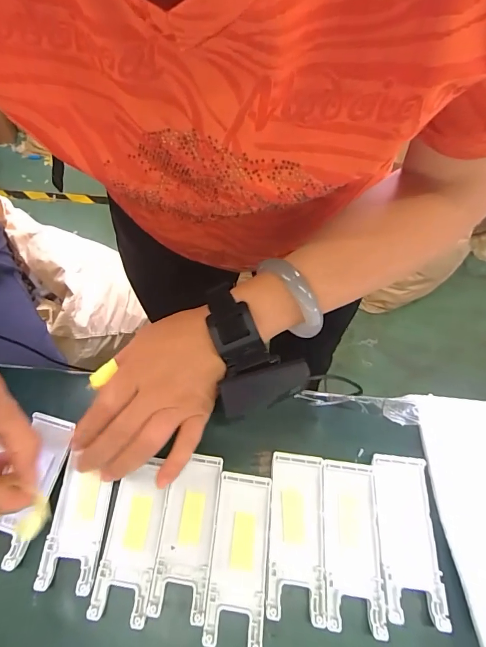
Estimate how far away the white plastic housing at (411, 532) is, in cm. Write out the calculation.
Edges: (410, 457), (438, 630)
Real size ≈ 12.8 cm
Apparent size = √((438 − 410)² + (630 − 457)²) = 175 px
Focal length ≈ 390 px
Distance from the camera = focal length × real size / apparent size = 390 × 12.8 / 175 = 28.5 cm
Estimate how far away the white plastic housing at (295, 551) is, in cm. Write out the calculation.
Edges: (314, 456), (314, 626)
Real size ≈ 12.5 cm
Apparent size = 626 − 456 = 170 px
Distance from the camera = focal length × real size / apparent size = 390 × 12.5 / 170 = 28.7 cm
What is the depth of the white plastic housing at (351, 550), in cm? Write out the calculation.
Edges: (367, 465), (374, 638)
Real size ≈ 12.7 cm
Apparent size = √((374 − 367)² + (638 − 465)²) = 173 px
Distance from the camera = focal length × real size / apparent size = 390 × 12.7 / 173 = 28.6 cm
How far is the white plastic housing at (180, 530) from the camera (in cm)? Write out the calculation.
Edges: (214, 456), (191, 623)
Real size ≈ 12.5 cm
Apparent size = √((214 − 191)² + (623 − 456)²) = 169 px
Distance from the camera = focal length × real size / apparent size = 390 × 12.5 / 169 = 28.8 cm
